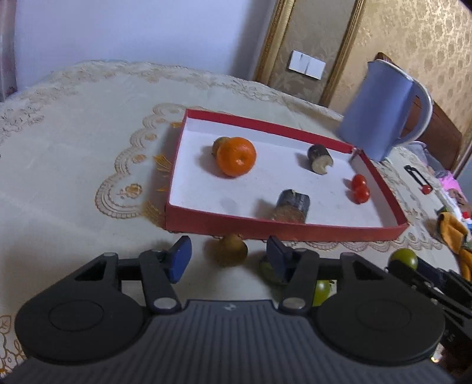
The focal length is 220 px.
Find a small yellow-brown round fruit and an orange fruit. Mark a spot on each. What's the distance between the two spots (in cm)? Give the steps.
Small yellow-brown round fruit: pixel (232, 250), depth: about 16.9 cm
Orange fruit: pixel (236, 152), depth: about 24.2 cm
Gap in the image plane: about 8.8 cm
Depth gap = 24.2 - 16.9 = 7.3 cm
Straight-line distance = sqrt(gap in the image plane^2 + depth gap^2) = sqrt(8.8^2 + 7.3^2) = 11.4 cm
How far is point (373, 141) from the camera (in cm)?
43.0
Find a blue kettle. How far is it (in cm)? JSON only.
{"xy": [374, 120], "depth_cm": 41.0}
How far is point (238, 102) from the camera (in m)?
0.473
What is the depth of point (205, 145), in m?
0.301
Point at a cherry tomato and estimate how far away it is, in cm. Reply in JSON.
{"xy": [361, 192], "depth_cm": 28.8}
